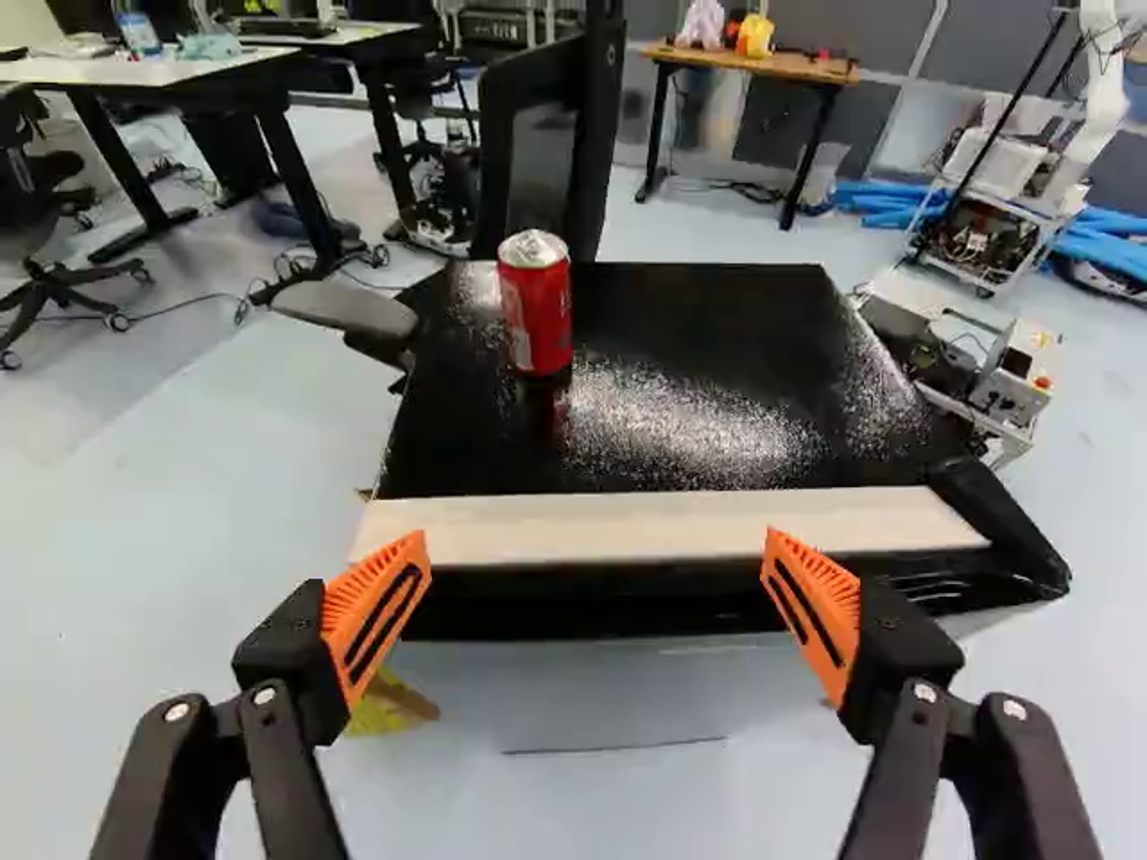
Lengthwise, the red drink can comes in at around 115 mm.
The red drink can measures 55 mm across.
